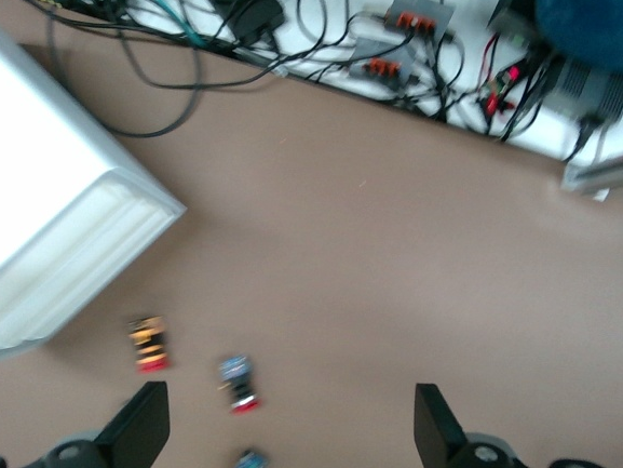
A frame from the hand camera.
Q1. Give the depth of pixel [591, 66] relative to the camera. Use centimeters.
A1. 65.2 cm

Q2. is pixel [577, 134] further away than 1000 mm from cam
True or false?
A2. false

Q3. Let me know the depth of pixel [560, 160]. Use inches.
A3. 27.2 in

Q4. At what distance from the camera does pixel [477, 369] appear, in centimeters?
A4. 65.3 cm

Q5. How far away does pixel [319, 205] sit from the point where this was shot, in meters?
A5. 0.649 m

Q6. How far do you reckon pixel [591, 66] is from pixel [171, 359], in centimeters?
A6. 78.5 cm

